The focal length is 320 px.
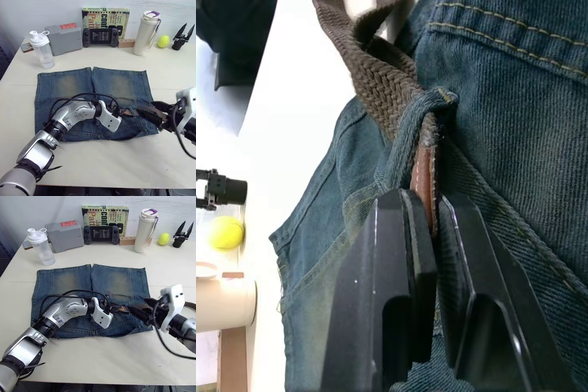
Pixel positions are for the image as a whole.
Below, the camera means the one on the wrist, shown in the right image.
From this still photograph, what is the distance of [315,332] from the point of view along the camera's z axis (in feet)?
0.847

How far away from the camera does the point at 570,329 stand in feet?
0.275

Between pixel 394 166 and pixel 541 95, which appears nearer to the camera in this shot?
pixel 541 95

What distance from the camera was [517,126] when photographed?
101 millimetres

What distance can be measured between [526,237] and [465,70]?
0.063m

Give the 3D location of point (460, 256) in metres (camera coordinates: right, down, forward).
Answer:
(0.014, 0.012, 0.065)

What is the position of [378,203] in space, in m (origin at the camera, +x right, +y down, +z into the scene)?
(-0.003, 0.002, 0.078)

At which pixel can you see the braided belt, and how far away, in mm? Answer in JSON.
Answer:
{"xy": [382, 82], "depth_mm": 147}

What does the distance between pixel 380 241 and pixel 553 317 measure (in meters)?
0.057

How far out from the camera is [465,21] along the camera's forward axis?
0.113 meters

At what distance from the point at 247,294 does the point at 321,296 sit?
0.840 feet

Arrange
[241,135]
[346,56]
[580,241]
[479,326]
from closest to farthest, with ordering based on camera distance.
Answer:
[479,326], [580,241], [346,56], [241,135]

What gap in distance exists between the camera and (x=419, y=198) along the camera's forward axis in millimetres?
86

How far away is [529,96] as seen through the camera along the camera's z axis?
99 mm

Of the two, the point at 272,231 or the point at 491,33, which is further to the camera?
the point at 272,231

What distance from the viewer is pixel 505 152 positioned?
10.3cm

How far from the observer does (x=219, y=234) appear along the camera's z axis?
1.859ft

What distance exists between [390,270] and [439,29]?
0.101 metres
